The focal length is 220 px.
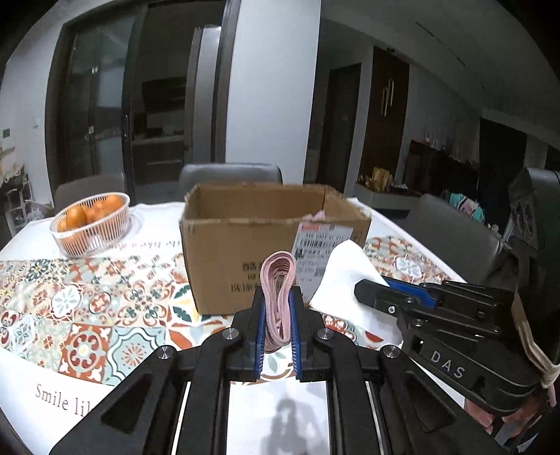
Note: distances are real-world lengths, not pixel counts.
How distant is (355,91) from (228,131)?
2.19 meters

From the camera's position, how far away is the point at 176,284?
330 millimetres

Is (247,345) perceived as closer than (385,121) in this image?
Yes

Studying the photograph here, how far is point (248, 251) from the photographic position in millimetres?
240

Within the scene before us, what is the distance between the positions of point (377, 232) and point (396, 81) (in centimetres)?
277.4

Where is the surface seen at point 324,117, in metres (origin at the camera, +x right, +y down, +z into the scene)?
(0.764, -1.910, 3.344)

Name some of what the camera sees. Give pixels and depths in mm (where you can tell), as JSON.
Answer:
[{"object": "tablecloth", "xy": [87, 308]}, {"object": "folded pink striped cloth", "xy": [278, 277], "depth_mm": 133}, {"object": "open cardboard box", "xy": [266, 224], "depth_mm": 230}, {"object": "white cloth", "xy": [346, 277], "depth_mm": 168}]

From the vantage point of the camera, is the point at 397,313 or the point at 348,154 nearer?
the point at 397,313

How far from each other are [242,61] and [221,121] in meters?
0.45

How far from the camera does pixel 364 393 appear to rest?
0.156ft

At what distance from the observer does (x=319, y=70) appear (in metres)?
2.91

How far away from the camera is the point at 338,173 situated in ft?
10.28

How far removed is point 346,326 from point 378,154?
2773 mm

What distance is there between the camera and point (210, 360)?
6.2 cm

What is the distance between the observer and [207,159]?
147.3 centimetres

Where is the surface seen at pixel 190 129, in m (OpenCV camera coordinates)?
(-0.682, -0.757, 1.434)

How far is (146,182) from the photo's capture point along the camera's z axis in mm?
2895
